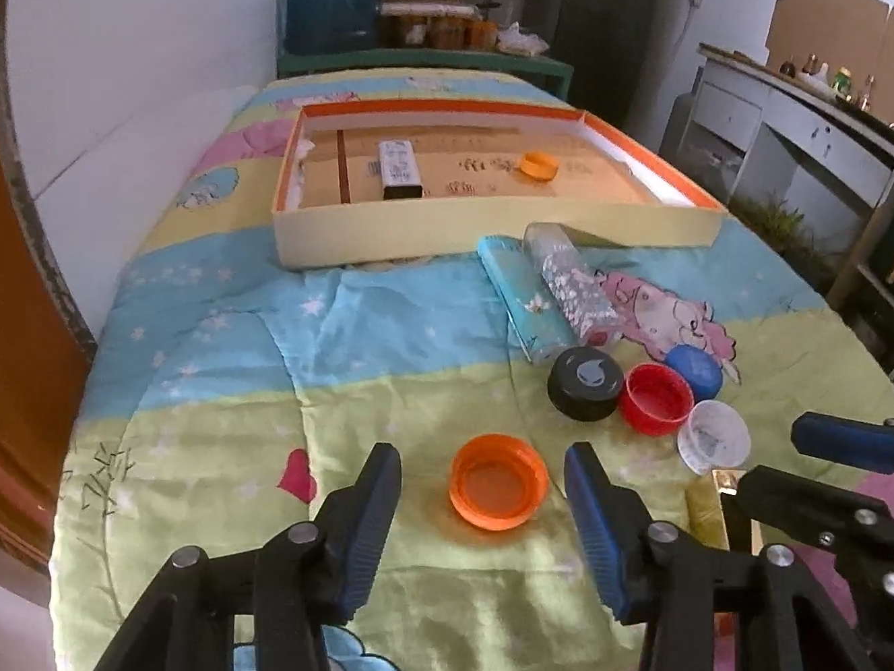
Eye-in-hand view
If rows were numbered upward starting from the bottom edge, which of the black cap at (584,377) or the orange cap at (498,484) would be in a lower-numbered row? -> the orange cap
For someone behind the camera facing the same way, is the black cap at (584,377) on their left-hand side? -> no
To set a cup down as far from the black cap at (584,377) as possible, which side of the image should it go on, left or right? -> left
